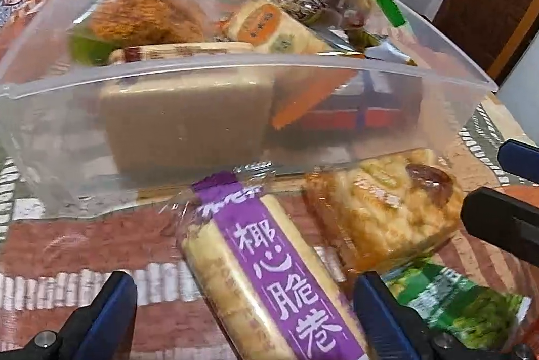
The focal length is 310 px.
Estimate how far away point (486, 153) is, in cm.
20.2
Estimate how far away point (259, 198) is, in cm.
12.1
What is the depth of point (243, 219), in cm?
11.4
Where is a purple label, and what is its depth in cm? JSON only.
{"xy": [326, 348], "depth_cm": 8.9}
